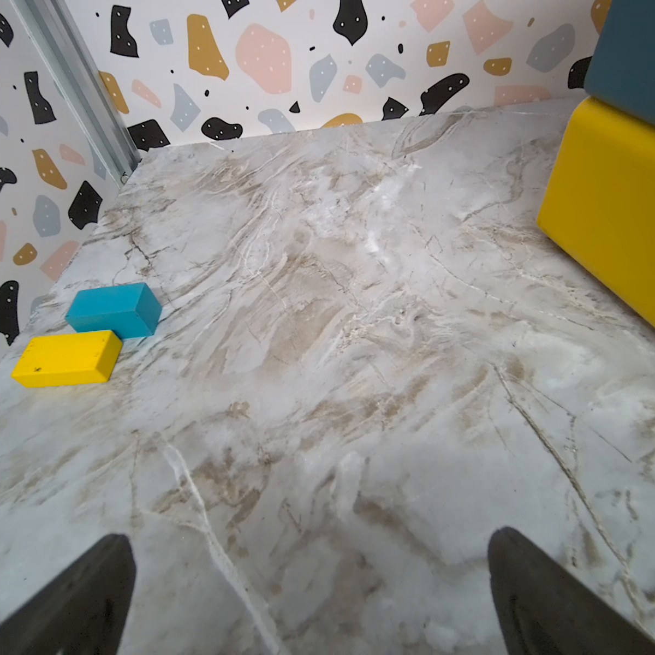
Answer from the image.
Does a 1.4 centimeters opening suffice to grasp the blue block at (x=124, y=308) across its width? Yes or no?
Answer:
no
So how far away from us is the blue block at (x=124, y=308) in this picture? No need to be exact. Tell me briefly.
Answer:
23 centimeters, roughly.
